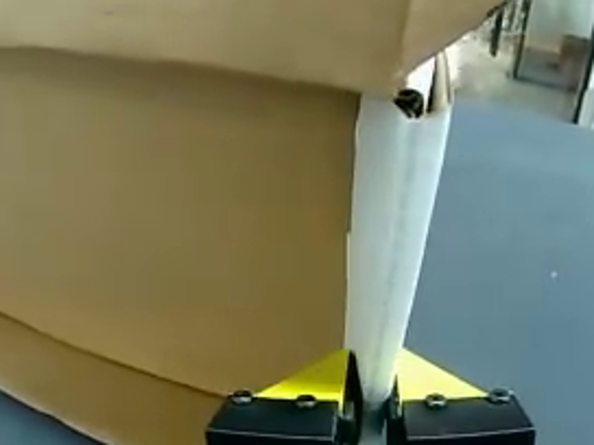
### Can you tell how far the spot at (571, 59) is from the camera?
308.3 centimeters.

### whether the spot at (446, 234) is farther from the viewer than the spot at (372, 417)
Yes.

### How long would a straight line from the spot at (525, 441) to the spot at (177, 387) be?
12.6 centimeters.

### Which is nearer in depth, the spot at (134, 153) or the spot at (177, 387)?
The spot at (134, 153).

